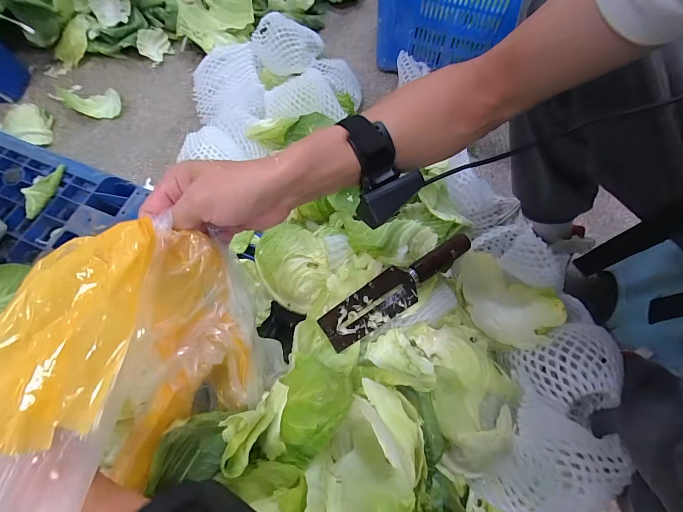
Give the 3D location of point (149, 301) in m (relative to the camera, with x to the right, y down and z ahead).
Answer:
(-0.149, 0.036, 0.250)

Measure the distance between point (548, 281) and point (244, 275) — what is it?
1.471 feet

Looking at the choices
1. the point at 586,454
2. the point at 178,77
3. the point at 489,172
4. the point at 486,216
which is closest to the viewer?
the point at 586,454

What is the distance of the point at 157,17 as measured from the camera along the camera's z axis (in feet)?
2.94

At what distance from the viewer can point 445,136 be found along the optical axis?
0.32 m

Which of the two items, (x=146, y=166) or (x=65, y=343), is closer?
(x=65, y=343)

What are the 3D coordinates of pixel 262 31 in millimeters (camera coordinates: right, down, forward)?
(-192, -544, 781)

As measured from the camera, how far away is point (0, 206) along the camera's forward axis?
1.870ft

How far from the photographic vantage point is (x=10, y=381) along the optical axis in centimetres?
18.1

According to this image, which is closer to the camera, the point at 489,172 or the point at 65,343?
the point at 65,343

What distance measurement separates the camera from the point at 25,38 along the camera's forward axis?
90.0 centimetres

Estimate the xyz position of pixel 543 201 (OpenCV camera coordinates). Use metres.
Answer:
(0.343, -0.093, 0.547)

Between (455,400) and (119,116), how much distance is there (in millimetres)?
997

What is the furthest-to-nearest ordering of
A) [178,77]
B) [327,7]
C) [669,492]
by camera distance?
[327,7]
[178,77]
[669,492]

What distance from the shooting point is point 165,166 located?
77.4 cm

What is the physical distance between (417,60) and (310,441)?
85.1cm

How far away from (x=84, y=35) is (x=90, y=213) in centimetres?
71.3

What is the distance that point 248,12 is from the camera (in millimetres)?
864

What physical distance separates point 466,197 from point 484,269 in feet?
0.50

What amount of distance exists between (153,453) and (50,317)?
0.20 meters

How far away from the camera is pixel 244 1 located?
867 millimetres

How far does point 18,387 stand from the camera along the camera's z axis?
0.18 metres

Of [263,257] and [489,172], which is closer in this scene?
[263,257]
